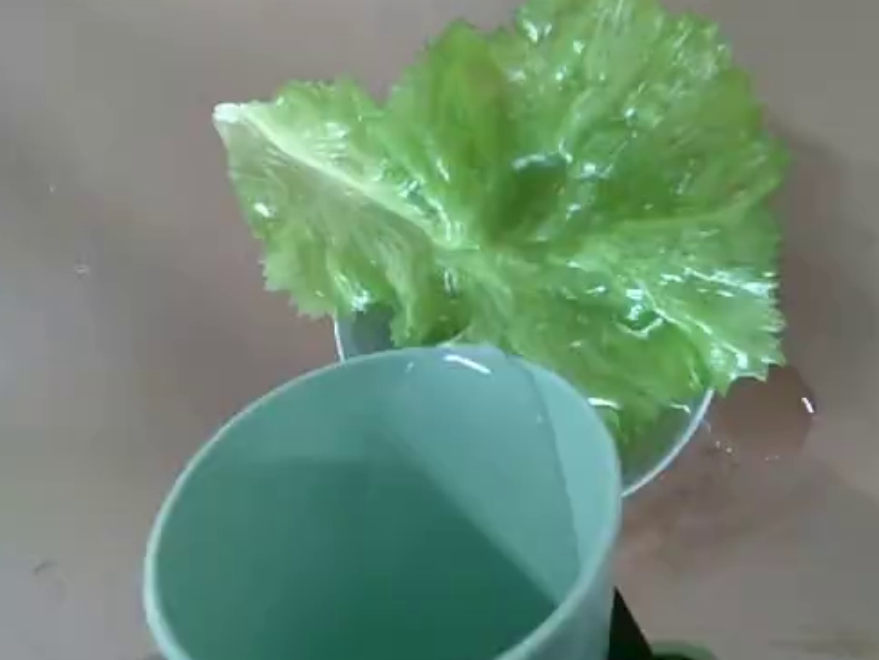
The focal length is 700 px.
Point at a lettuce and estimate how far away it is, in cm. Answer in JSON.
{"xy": [548, 196], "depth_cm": 17.8}
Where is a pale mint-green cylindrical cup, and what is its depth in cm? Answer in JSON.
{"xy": [380, 574], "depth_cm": 15.2}
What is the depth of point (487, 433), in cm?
14.0
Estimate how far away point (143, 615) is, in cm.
35.4
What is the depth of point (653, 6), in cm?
15.7
